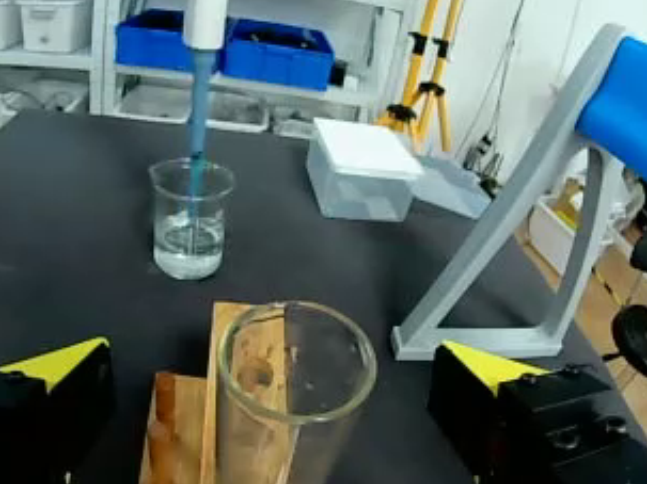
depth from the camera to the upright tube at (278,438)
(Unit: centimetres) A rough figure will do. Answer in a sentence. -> Its depth is about 7 centimeters.
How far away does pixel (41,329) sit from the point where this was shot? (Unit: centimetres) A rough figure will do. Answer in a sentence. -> Its depth is about 28 centimeters.
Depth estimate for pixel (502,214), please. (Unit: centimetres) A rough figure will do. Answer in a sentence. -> It's roughly 27 centimeters from the lens.
